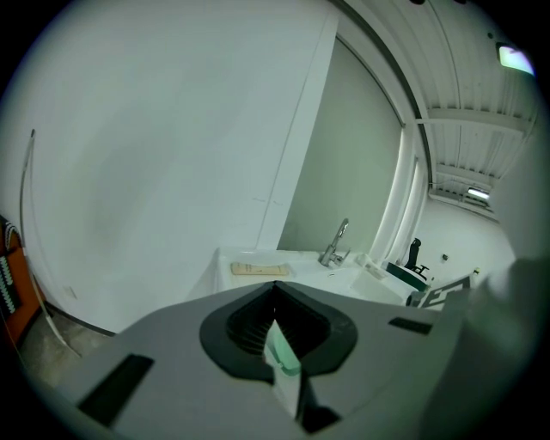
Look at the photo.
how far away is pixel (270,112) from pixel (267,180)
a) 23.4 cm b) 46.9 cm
a
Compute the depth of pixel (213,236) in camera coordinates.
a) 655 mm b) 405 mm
b
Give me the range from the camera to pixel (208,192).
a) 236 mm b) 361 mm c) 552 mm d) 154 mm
b
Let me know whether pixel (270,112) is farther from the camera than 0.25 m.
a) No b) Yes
b
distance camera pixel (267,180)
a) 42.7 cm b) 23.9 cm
a
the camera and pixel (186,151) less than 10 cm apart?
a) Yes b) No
b
